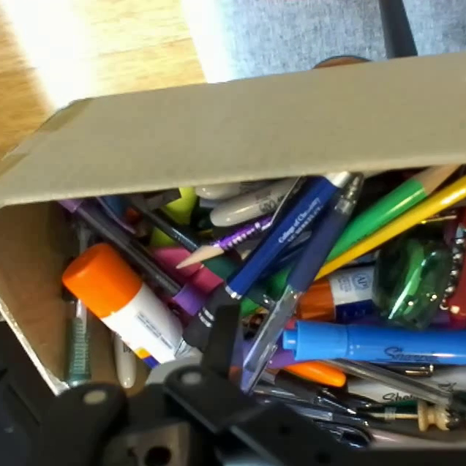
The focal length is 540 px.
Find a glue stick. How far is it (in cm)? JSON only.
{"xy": [103, 282], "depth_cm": 24.4}
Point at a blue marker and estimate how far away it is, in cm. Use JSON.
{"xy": [321, 341], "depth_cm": 23.4}
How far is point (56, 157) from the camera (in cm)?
21.7
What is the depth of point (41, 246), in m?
0.247
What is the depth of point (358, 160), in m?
0.165
